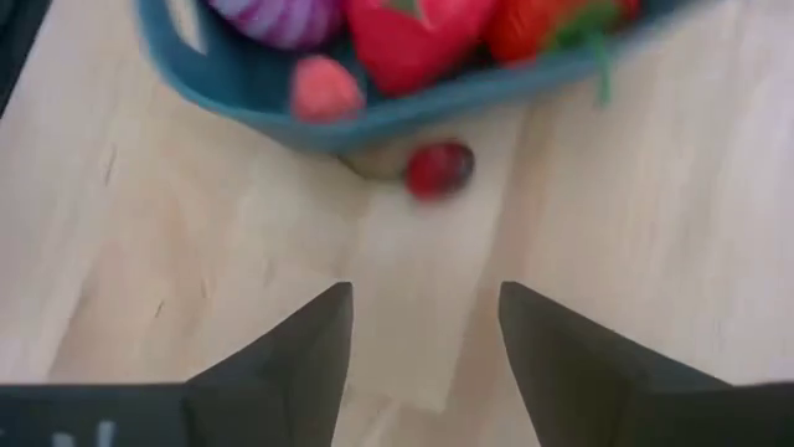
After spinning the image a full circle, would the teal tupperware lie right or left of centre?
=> left
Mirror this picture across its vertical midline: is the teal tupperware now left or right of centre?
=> right
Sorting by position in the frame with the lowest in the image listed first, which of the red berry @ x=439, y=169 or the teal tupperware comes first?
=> the red berry
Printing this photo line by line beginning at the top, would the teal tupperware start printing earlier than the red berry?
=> yes
